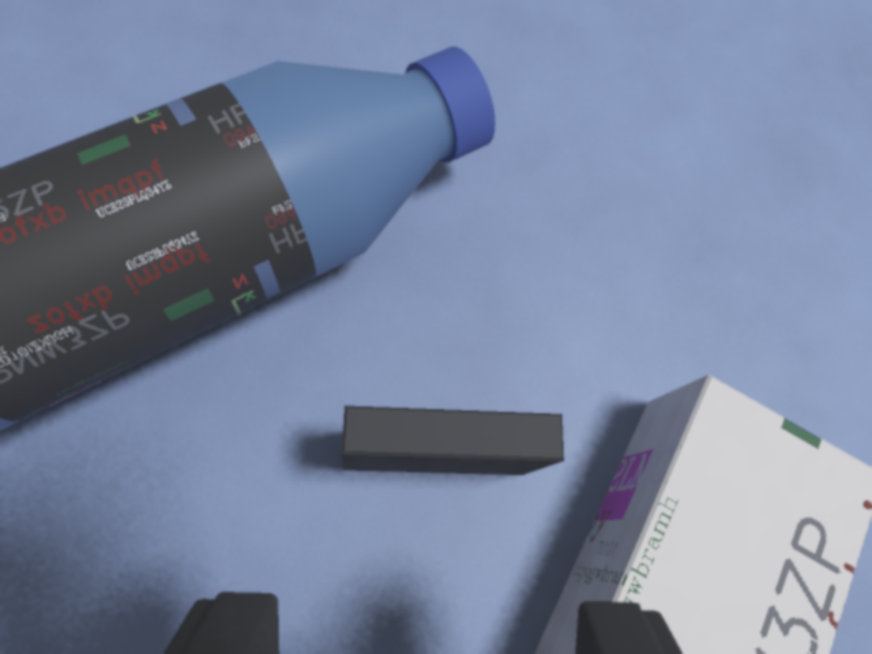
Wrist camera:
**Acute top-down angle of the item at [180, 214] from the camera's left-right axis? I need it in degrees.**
31

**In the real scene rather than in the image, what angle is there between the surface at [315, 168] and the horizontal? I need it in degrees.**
32

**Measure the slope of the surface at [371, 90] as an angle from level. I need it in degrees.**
26

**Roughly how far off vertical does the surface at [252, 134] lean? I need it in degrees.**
86

